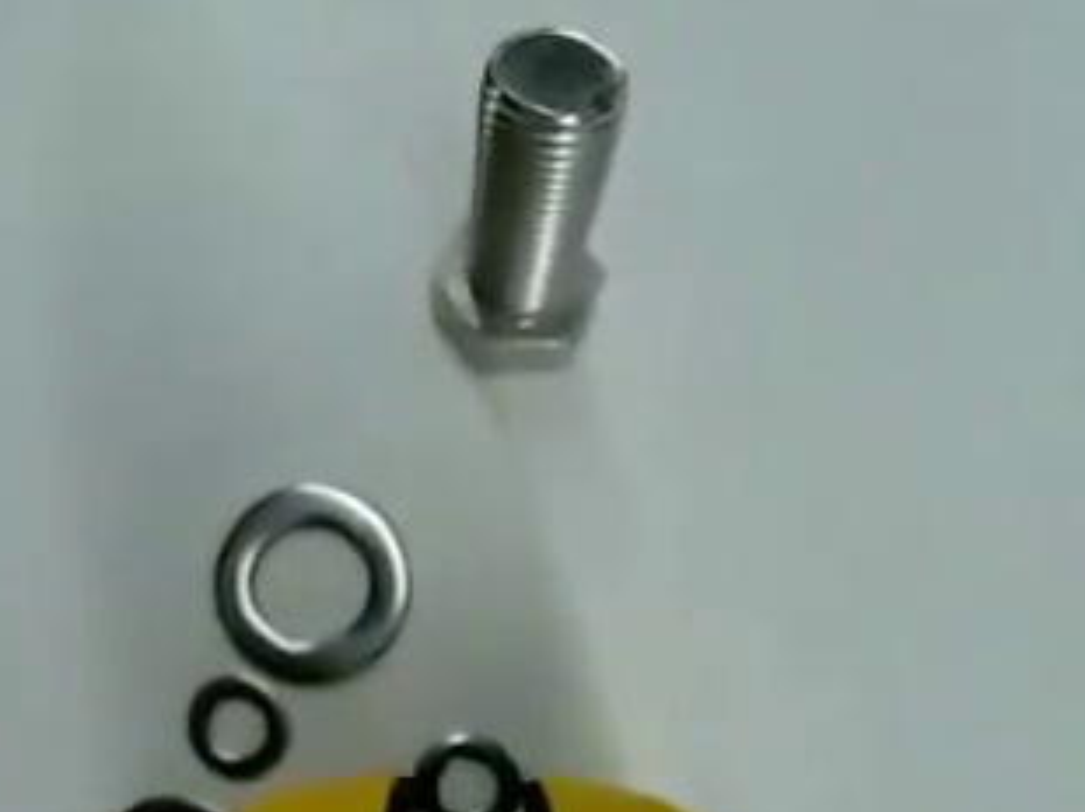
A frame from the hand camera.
The real-world width of the bolt is close to 1.7 cm.
